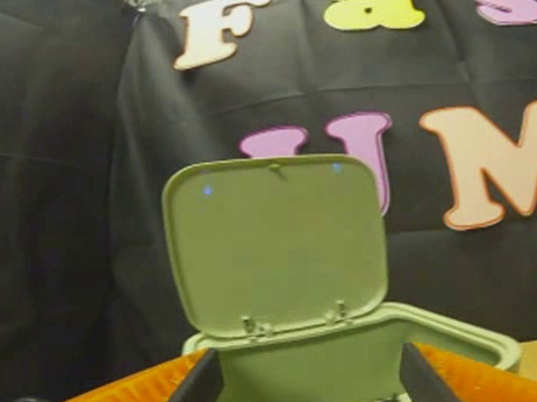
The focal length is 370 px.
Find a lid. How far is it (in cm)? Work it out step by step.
Location: (273, 222)
Endpoints: (169, 258), (382, 227)
Size in pixels = √((382 - 169)² + (258 - 227)²) = 215 px
Physical size ≈ 19.7 cm
Distance from the camera = focal length · physical size / size in pixels = 370 · 19.7 / 215 = 33.9 cm
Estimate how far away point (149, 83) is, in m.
0.862
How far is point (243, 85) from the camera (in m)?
0.796
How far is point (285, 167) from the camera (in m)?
0.317
